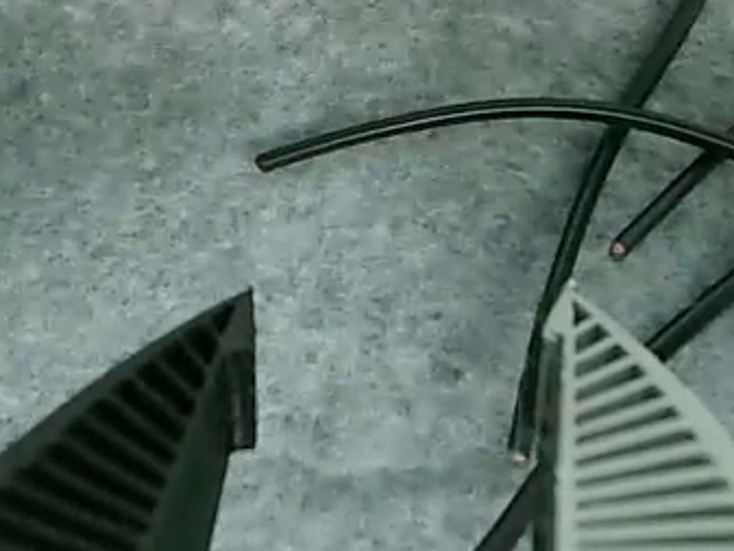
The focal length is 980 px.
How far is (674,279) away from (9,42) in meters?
0.14

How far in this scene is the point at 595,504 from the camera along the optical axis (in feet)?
0.30

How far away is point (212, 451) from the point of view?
115 mm

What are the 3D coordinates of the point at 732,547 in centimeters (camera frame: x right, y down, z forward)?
(3.1, 2.3, 8.8)

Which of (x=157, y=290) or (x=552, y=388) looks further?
(x=157, y=290)

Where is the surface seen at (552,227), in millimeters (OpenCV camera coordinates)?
(37, -10, 200)

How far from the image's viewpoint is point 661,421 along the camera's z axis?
103 millimetres

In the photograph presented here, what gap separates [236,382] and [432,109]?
94 mm

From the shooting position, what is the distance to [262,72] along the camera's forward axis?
196mm

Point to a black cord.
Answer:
(663,51)

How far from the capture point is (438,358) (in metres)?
0.20

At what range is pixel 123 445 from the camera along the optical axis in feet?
0.34

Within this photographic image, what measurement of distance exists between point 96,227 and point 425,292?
66 mm

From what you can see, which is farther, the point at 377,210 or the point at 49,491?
the point at 377,210

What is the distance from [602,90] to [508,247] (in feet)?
0.13

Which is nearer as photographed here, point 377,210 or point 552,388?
point 552,388

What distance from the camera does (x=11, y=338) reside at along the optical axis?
0.611ft

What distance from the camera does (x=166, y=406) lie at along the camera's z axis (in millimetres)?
109
